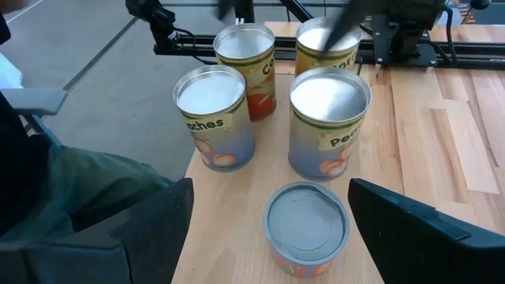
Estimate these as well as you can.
Query: If a robot used the green-patterned can located at (330, 94)'s position as its estimate of where the grey-topped round metal can located at (209, 91) is, which way would that estimate be off in the image, left or right? Answer in JSON.
Result: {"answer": "right"}
Query: Measuring x from the photo's centre, increasing to the left, is the green-patterned can located at (330, 94)'s horizontal error positive or negative? Answer in JSON.
Result: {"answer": "negative"}
